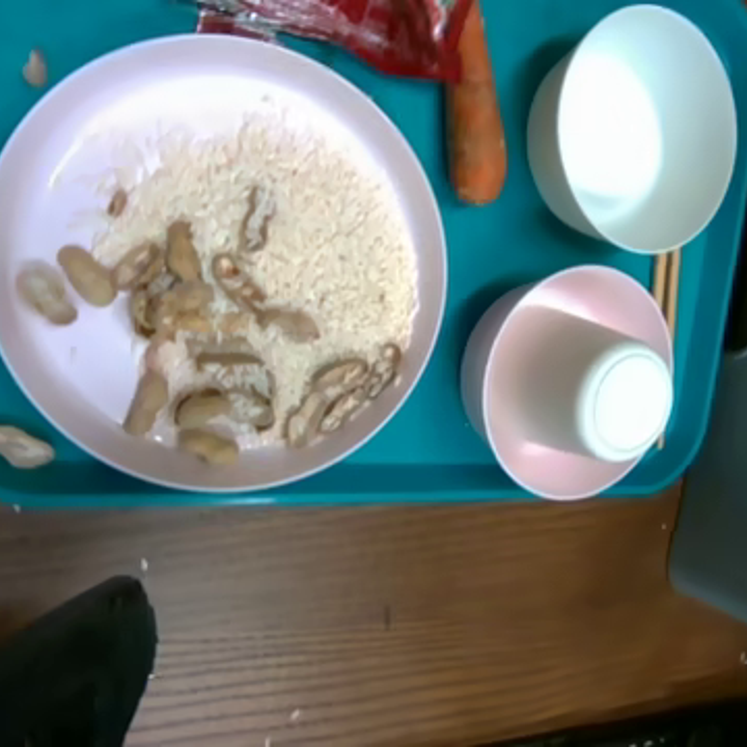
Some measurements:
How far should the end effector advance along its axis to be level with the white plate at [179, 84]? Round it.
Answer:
9 in
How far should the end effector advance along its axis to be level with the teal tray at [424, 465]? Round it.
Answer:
9 in
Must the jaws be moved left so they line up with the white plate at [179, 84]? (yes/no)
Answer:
yes
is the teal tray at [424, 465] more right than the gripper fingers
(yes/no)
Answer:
no
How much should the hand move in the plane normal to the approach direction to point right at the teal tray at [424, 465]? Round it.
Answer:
1 in left and 5 in down
